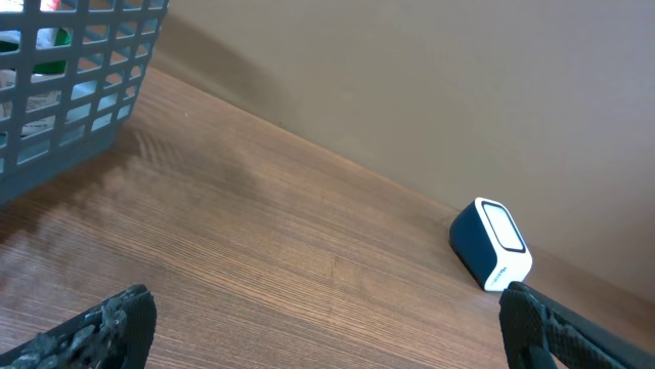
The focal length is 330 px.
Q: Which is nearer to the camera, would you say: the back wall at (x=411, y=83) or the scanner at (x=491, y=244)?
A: the scanner
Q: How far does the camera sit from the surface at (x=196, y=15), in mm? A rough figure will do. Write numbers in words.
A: five hundred thirty-five millimetres
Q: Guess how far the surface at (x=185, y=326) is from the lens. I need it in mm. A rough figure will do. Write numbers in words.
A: two hundred forty-five millimetres
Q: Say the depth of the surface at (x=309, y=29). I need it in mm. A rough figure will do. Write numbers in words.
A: five hundred thirty-five millimetres
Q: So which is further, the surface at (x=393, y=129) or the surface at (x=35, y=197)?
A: the surface at (x=393, y=129)
